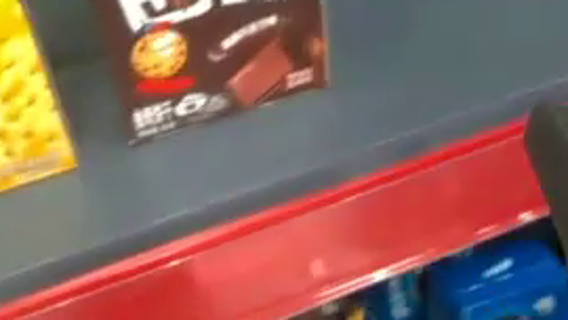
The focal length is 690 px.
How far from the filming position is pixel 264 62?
0.280 m

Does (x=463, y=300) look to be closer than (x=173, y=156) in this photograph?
No

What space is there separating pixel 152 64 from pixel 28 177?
0.067m

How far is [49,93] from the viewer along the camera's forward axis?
0.811 feet

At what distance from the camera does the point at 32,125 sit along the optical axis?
25.1 centimetres

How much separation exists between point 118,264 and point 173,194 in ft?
0.115

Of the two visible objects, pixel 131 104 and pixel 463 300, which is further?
pixel 463 300

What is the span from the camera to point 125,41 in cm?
25.0

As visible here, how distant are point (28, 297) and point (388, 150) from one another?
0.461 feet

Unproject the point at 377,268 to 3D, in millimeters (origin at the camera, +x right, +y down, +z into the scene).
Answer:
(34, 40, 262)

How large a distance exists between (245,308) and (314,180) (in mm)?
53

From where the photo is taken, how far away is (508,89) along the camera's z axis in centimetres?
29.1

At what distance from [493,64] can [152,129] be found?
14.8cm

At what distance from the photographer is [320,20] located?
0.282 metres

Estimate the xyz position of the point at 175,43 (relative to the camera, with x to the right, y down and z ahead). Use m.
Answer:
(-0.041, -0.044, 0.258)

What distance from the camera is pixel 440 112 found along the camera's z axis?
0.921 ft

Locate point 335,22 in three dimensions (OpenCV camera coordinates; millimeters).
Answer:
(25, -69, 349)

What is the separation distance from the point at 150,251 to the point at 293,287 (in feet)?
0.177

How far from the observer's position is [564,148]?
0.115 m

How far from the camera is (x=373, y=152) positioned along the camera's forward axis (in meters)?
0.265

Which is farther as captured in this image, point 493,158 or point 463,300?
point 463,300

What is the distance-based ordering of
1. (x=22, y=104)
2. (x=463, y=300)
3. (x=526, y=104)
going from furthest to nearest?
(x=463, y=300), (x=526, y=104), (x=22, y=104)

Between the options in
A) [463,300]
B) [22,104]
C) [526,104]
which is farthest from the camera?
[463,300]
